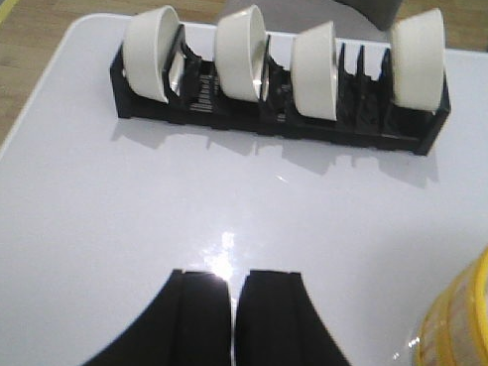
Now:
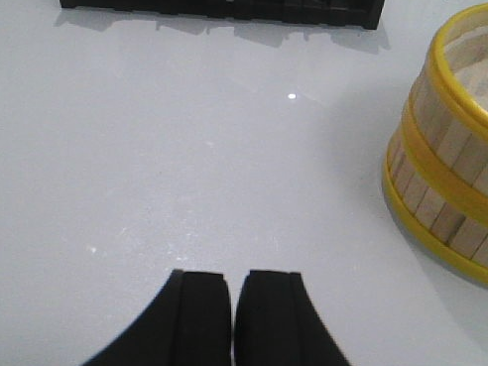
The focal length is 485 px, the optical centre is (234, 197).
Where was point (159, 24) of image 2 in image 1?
[210, 140]
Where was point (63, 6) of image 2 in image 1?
[120, 116]
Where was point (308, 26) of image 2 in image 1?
[357, 148]
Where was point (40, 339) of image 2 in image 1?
out of view
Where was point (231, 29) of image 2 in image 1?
[279, 148]
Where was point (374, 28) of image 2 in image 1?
[424, 154]
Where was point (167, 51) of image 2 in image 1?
[216, 176]
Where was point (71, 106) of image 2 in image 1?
[125, 246]
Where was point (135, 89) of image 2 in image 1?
[184, 227]
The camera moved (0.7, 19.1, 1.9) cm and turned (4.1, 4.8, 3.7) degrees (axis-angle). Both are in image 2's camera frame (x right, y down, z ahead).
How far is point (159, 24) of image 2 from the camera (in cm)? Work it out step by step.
Same point in image 1: (210, 140)
Lens distortion: small
Without the rotation = (210, 140) rotated by (-4.1, -4.8, -3.7) degrees = (167, 178)
Disparity in y = 178 - 24 = 154 px
Pixels from centre = 178 - 197 = -19 px
Depth = (focal length * move down - pixels from centre * move ahead) / disparity = (485 * 19.1 - (-19) * 1.9) / 154 = (9263.5 - (-36.1)) / 154 = 9299.6 / 154 = 60.4 cm
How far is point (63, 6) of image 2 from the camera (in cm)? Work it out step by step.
Same point in image 1: (120, 116)
Lens distortion: small
Without the rotation = (120, 116) rotated by (-4.1, -4.8, -3.7) degrees = (73, 159)
Disparity in y = 159 - 6 = 153 px
Pixels from centre = 159 - 197 = -38 px
Depth = (focal length * move down - pixels from centre * move ahead) / disparity = (485 * 19.1 - (-38) * 1.9) / 153 = (9263.5 - (-72.2)) / 153 = 9335.7 / 153 = 61.0 cm
